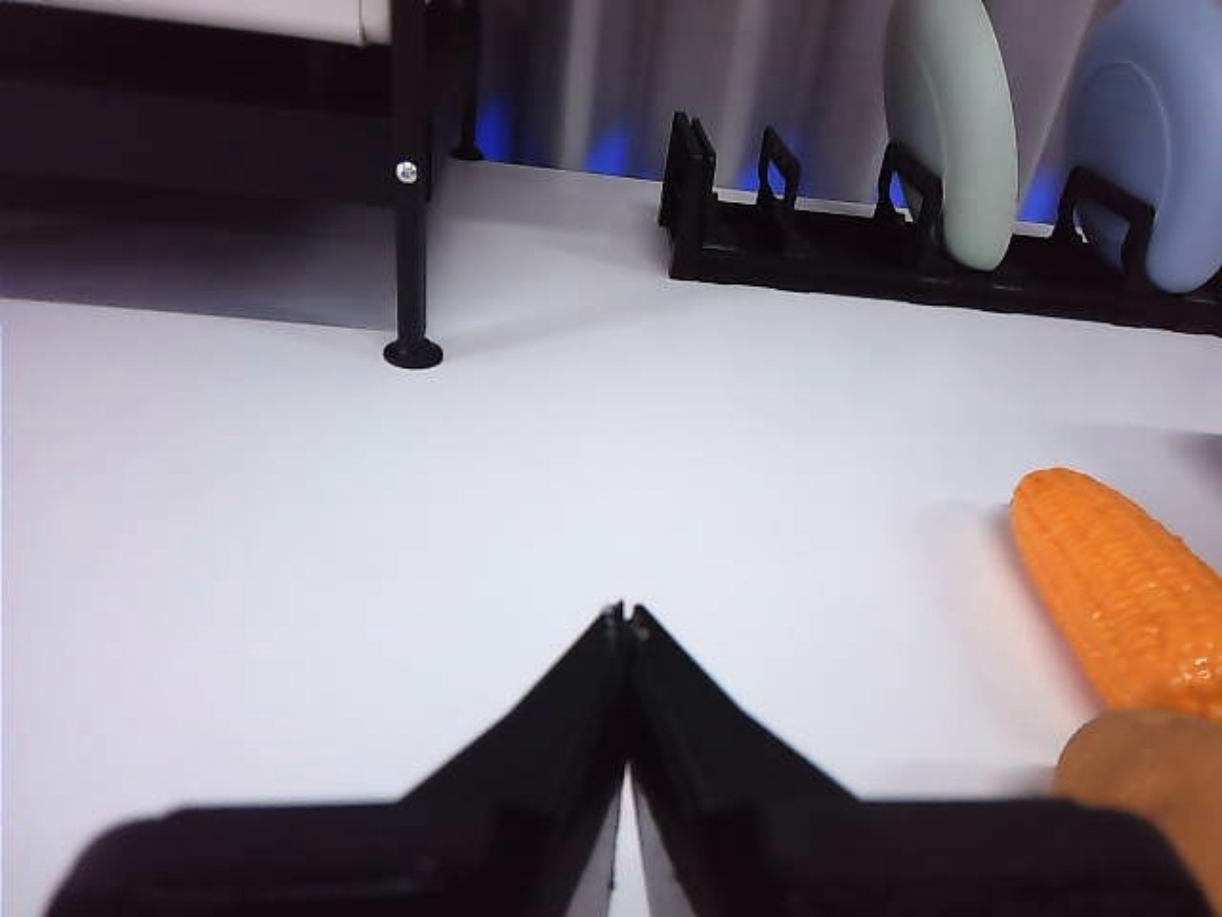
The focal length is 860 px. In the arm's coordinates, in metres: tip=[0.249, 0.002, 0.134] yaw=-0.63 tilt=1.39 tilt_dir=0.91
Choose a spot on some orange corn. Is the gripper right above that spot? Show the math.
Orange corn: pixel (1131, 597)
Where the gripper would land: below the image
Gap right in the image ≈ 0.167 m
Gap up in the image ≈ 0.111 m
Image right, in the arm's axes = (cos(yaw), sin(yaw)) = (cos(-0.63), sin(-0.63)) = (0.808, -0.589)
Image up, in the arm's axes = (-sin(yaw), cos(yaw)) = (0.589, 0.808)
Move = gap right * image right + gap up * image up = 0.167 * (0.808, -0.589) + 0.111 * (0.589, 0.808) = (0.200, -0.009) m
Goal = tip + move = (0.249, 0.002) + (0.200, -0.009) = (0.449, -0.007) m
Length of the move = sqrt(0.200^2 + (-0.009)^2) = 0.200 m
Lined up (within 0.02 m)? 0.200 >= 0.02, so no
